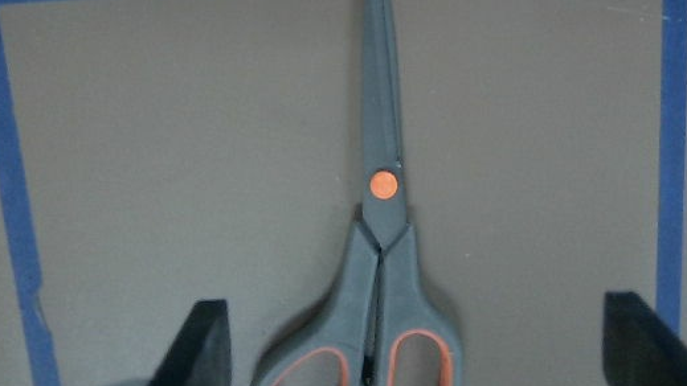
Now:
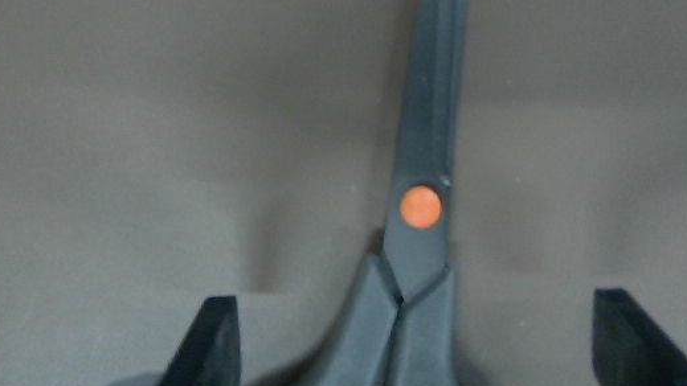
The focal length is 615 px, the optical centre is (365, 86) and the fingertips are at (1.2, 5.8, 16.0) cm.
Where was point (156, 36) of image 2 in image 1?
[189, 95]
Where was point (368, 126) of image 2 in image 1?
[341, 135]
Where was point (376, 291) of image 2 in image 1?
[362, 246]
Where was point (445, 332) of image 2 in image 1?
[413, 267]
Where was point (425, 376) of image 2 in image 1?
[403, 297]
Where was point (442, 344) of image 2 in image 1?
[412, 275]
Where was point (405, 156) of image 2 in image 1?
[368, 152]
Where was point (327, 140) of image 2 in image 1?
[314, 149]
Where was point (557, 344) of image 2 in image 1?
[494, 265]
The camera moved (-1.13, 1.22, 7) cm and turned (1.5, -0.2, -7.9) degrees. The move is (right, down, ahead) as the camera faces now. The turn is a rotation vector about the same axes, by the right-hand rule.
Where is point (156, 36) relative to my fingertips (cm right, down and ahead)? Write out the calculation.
Match in image 1: (189, 95)
Lens distortion: small
With the camera's turn undone = (189, 95) rotated by (-1.5, 0.2, 7.9) degrees = (191, 87)
Parallax in y = 87 - 36 = 51 px
Pixels from centre = 87 - 86 = 1 px
Depth = (focal length · move down - pixels from centre · move ahead) / parallax = (615 · 1.22 - 1 · 7) / 51 = (750.3 - 7) / 51 = 743.3 / 51 = 14.6 cm
Right of the camera = (x - centre x) · depth / focal length = (156 - 365) · 14.6 / 615 = -5.0 cm
Down from the camera = (y - centre y) · depth / focal length = (36 - 86) · 14.6 / 615 = -1.2 cm
Offset = (right, down, depth) - fingertips = (-5.0, -1.2, 14.6) - (1.2, 5.8, 16.0) = (-6.2, -7.0, -1.4) cm
Would closing now pinch that exact spot? no
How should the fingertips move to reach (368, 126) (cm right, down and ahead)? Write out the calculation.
Match in image 1: (341, 135)
Lens distortion: small
With the camera's turn undone = (341, 135) rotated by (-1.5, 0.2, 7.9) degrees = (335, 148)
Parallax in x = 335 - 368 = -33 px
Pixels from centre = 335 - 365 = -30 px
Depth = (focal length · move right - pixels from centre · move ahead) / parallax = (615 · (-1.13) - (-30) · 7) / (-33) = (-694.95 - (-210)) / (-33) = -484.95 / (-33) = 14.7 cm
Right of the camera = (x - centre x) · depth / focal length = (368 - 365) · 14.7 / 615 = 0.1 cm
Down from the camera = (y - centre y) · depth / focal length = (126 - 86) · 14.7 / 615 = 1.0 cm
Offset = (right, down, depth) - fingertips = (0.1, 1.0, 14.7) - (1.2, 5.8, 16.0) = (-1.1, -4.8, -1.3) cm
Would closing now pinch that exact spot? no
